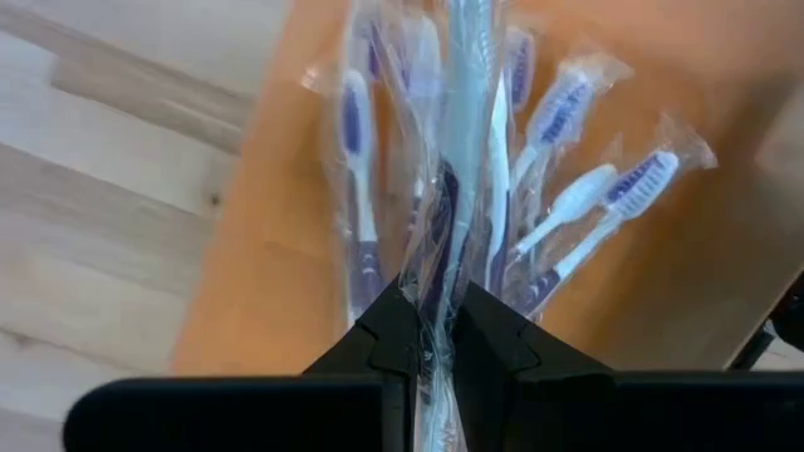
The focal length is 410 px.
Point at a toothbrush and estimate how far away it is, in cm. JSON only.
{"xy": [579, 199], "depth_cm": 17.0}
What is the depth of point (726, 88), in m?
0.184
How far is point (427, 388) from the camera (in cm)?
9.4
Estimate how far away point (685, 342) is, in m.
0.201
